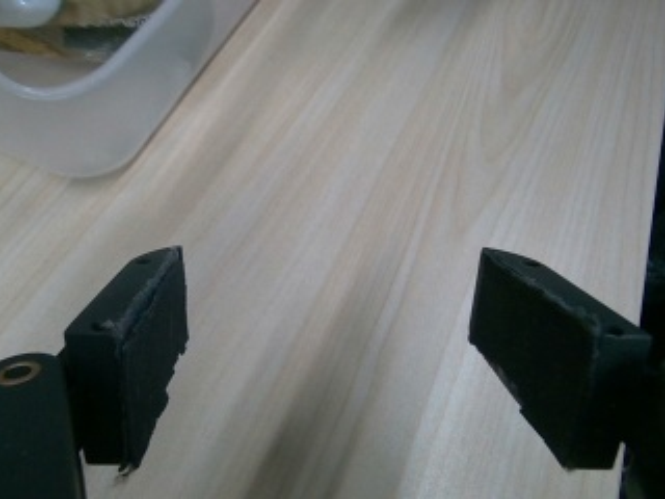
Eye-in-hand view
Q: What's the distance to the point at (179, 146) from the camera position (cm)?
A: approx. 17.4 centimeters
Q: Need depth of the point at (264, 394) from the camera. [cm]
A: approx. 13.7 centimeters
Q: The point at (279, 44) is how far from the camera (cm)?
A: approx. 20.9 centimeters
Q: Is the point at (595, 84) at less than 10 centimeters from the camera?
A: no
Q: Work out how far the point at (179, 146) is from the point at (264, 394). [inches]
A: approx. 4.0 inches
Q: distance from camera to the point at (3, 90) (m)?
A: approx. 0.107 meters
